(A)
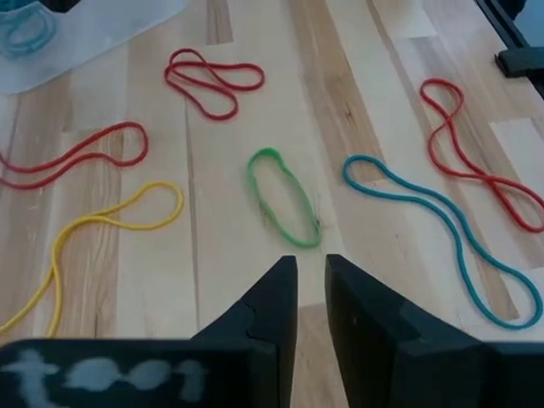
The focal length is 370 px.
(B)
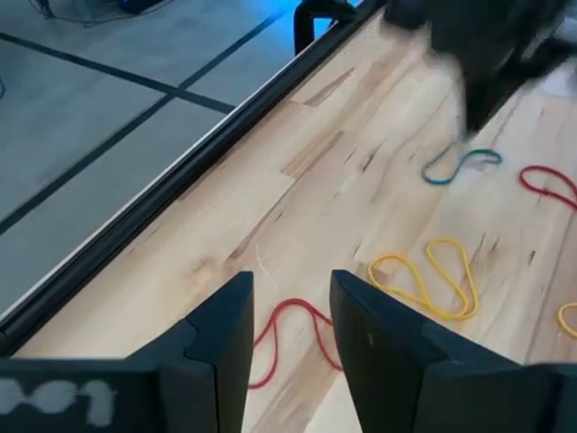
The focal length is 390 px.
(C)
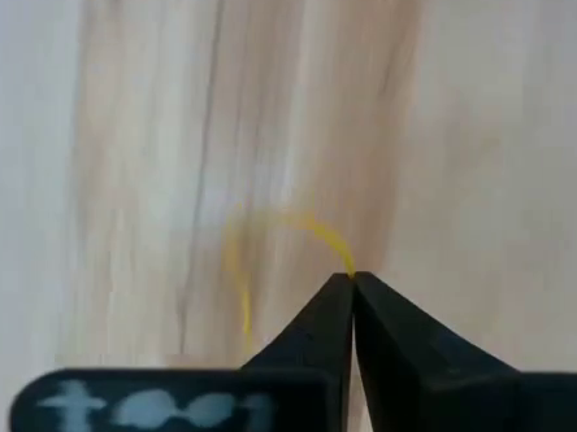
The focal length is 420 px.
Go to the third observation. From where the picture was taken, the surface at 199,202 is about 6 inches away.
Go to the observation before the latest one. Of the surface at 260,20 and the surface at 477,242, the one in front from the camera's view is the surface at 477,242.
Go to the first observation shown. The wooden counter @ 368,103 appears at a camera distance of 11 inches.
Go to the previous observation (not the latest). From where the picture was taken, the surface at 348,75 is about 20 inches away.
